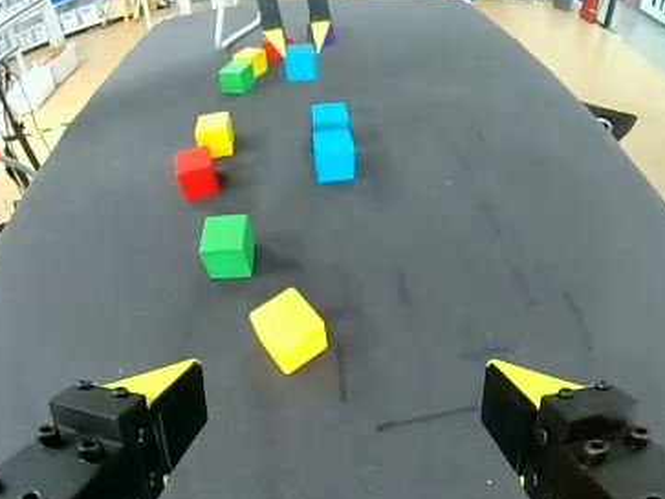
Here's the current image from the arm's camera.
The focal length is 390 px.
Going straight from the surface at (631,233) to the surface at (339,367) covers 265 millimeters.
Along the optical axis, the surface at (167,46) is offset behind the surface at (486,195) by 264 millimeters.
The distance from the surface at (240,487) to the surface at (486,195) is 270 millimeters.
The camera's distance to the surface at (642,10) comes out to 2513 millimeters.
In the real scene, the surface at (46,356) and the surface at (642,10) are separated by 4914 millimeters, point to point.
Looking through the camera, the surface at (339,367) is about 213 millimeters away.
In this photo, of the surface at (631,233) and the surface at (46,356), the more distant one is the surface at (631,233).
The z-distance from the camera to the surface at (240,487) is 171 millimeters.
